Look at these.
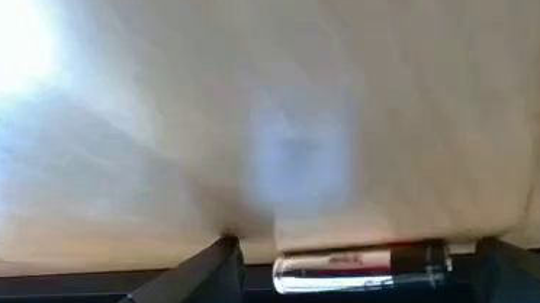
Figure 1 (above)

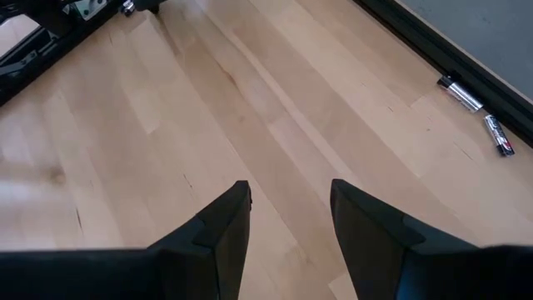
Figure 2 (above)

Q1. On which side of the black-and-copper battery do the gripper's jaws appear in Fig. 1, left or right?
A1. left

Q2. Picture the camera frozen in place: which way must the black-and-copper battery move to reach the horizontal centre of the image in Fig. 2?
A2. left

